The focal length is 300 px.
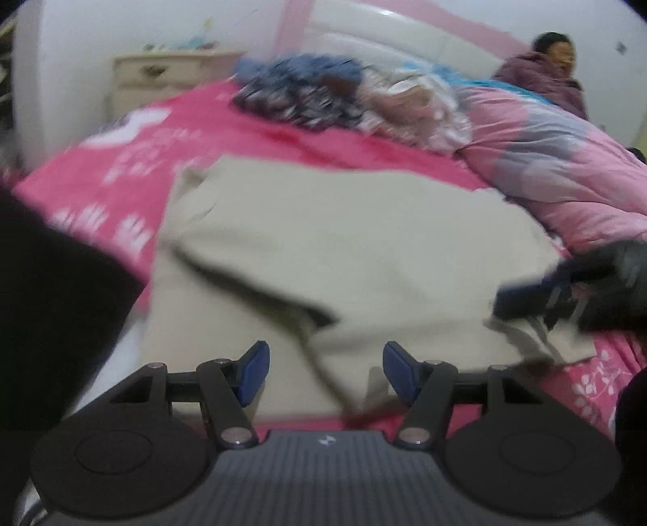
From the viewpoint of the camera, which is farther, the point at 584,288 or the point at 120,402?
the point at 584,288

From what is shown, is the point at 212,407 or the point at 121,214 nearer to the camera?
the point at 212,407

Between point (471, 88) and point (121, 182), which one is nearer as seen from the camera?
point (121, 182)

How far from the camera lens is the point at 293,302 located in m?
0.179

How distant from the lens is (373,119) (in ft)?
1.889

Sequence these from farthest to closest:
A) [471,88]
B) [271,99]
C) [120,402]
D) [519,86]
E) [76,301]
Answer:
[519,86] → [471,88] → [271,99] → [76,301] → [120,402]

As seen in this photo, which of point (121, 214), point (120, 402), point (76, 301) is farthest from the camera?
point (121, 214)

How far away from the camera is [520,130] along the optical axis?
0.474 meters

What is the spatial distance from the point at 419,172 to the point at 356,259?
35.2cm

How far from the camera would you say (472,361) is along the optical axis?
163 mm

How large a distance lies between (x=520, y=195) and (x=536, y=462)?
630 mm

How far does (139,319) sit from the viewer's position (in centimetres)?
16.3

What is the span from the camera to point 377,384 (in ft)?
0.518

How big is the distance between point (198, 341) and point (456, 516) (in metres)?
0.159

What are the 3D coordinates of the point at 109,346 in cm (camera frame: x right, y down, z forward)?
(-12.0, 3.8, 13.3)

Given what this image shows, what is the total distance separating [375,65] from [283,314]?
1.345 m

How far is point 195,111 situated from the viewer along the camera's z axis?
1.538 ft

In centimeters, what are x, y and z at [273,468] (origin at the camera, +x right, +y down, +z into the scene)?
(-1.0, 3.7, 5.0)

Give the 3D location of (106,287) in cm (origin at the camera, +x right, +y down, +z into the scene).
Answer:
(-12.1, 0.5, 13.5)

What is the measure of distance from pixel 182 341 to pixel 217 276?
5.3 centimetres

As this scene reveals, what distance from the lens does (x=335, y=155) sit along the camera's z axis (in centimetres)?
45.1

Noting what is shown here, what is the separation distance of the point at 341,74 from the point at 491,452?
0.667 meters

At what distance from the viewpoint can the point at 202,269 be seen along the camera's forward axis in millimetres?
195
